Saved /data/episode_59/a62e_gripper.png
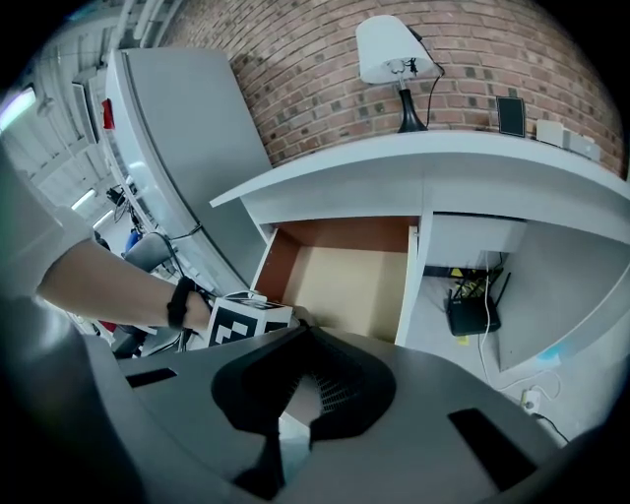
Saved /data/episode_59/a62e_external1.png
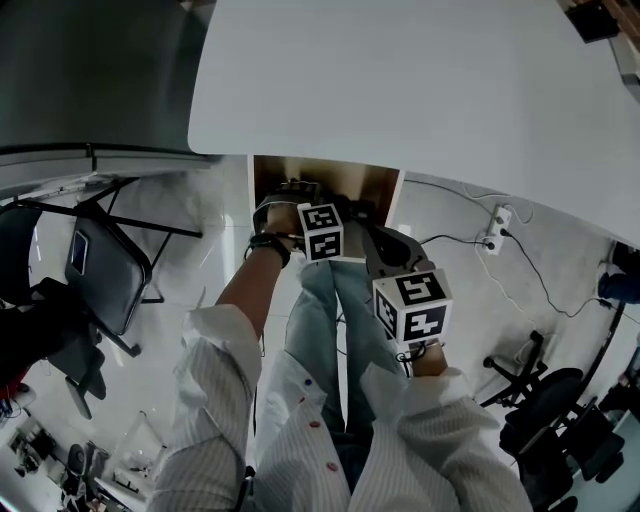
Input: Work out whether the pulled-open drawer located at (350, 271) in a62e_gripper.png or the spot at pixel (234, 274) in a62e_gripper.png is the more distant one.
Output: Looking at the pulled-open drawer located at (350, 271) in a62e_gripper.png and the spot at pixel (234, 274) in a62e_gripper.png, the one further back is the spot at pixel (234, 274) in a62e_gripper.png.
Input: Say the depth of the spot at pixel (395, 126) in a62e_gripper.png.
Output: Seen from the camera, the spot at pixel (395, 126) in a62e_gripper.png lies at a depth of 42 cm.
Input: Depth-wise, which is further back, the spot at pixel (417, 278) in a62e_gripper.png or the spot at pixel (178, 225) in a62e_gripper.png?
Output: Looking at the spot at pixel (417, 278) in a62e_gripper.png and the spot at pixel (178, 225) in a62e_gripper.png, the one further back is the spot at pixel (178, 225) in a62e_gripper.png.
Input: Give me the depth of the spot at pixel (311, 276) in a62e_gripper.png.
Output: Judging by eye, the spot at pixel (311, 276) in a62e_gripper.png is 36 cm from the camera.
